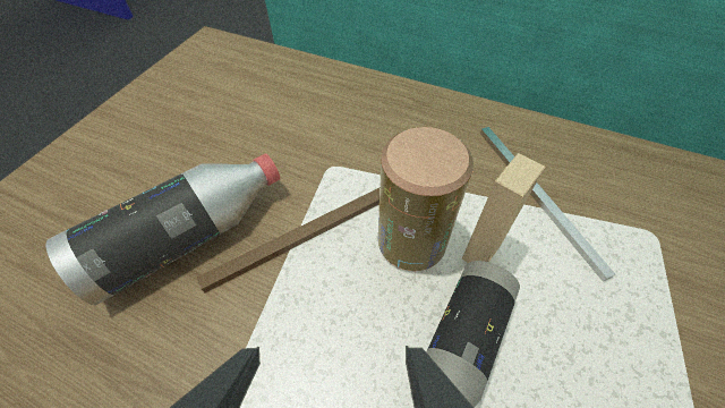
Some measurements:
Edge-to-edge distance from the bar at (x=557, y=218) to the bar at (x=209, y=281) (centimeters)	8.1 centimeters
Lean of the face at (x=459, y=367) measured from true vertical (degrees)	89°
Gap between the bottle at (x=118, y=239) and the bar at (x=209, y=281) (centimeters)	2.4 centimeters
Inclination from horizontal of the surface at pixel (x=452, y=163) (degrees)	0°
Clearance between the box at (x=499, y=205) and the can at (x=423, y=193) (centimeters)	1.6 centimeters
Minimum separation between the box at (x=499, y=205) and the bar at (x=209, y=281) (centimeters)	8.3 centimeters
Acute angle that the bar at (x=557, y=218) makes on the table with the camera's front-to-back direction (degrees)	20°
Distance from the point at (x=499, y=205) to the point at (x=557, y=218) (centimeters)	13.5 centimeters
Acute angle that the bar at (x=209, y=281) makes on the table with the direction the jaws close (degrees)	31°
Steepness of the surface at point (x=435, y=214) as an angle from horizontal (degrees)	90°
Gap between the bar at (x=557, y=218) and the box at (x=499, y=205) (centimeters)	6.6 centimeters
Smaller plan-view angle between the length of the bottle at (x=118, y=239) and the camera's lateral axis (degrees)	38°
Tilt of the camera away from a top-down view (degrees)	36°
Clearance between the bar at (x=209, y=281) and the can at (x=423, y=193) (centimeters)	2.2 centimeters
